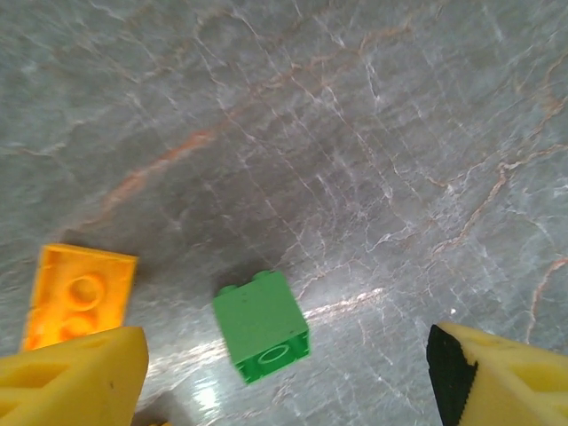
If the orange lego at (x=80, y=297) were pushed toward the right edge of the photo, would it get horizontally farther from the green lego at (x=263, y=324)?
no

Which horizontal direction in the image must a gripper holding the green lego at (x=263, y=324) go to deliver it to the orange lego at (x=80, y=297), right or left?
left

